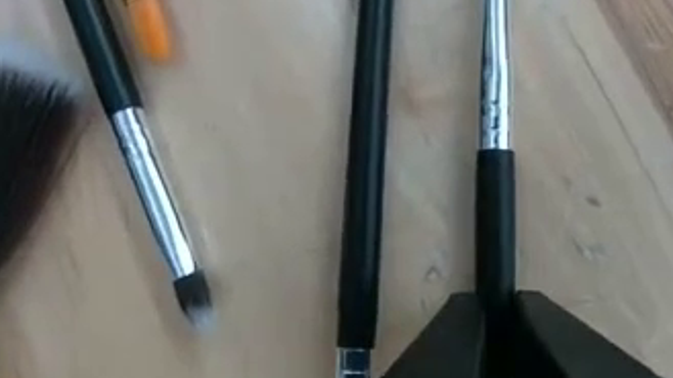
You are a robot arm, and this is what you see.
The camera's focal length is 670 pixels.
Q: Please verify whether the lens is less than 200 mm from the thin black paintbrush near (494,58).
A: Yes
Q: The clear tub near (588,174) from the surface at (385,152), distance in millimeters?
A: Not in this picture
